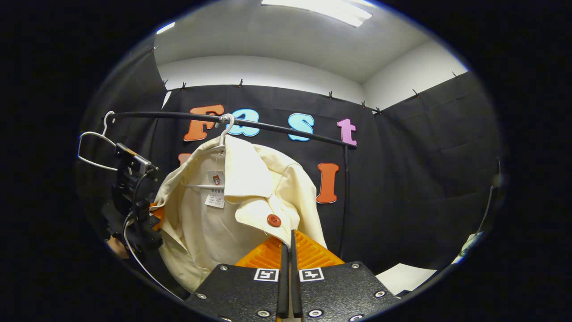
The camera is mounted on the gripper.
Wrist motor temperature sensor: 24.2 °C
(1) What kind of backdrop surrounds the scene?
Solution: Black cloth curtains
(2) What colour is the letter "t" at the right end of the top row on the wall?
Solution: Pink-purple
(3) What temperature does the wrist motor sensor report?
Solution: 24.2 °C
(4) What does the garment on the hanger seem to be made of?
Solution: Fabric
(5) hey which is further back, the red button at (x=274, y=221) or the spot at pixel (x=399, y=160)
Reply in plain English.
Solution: Comparing the red button at (x=274, y=221) with the spot at pixel (x=399, y=160), the object at greater depth is the spot at pixel (x=399, y=160).
